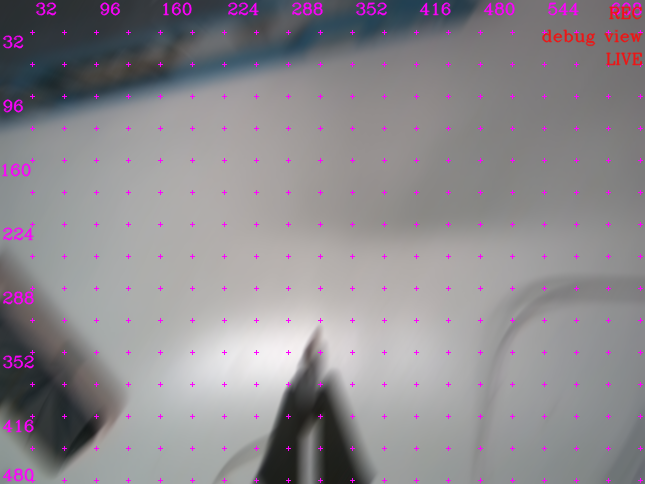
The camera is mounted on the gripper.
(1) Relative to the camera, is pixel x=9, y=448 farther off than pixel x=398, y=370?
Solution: yes
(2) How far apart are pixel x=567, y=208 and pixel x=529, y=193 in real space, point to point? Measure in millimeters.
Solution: 20 millimeters
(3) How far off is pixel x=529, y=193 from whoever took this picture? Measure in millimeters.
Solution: 149 millimeters
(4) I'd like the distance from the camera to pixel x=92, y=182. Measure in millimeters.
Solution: 176 millimeters
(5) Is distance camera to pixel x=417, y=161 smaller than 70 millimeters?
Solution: no
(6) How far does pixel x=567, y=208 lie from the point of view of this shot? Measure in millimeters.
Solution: 148 millimeters
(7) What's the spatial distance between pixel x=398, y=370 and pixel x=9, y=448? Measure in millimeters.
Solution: 330 millimeters
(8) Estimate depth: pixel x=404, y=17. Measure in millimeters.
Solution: 127 millimeters
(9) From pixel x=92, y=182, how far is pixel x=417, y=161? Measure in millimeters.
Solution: 209 millimeters
